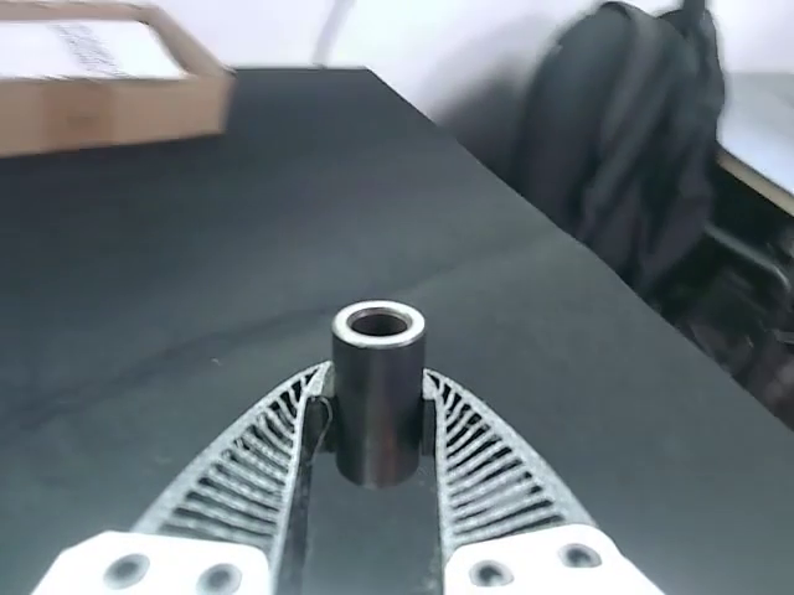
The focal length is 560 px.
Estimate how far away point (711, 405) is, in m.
0.411
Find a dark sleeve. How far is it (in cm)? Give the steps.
Position in the image: (380, 420)
Opposite edges: (373, 487), (380, 300)
Apparent span = sqrt((380 - 373)^2 + (487 - 300)^2) = 187 px
Physical span ≈ 4.1 cm
Depth = focal length * physical span / apparent span = 560 * 4.1 / 187 = 12.3 cm
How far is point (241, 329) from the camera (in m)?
0.319
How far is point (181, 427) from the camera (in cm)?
26.5
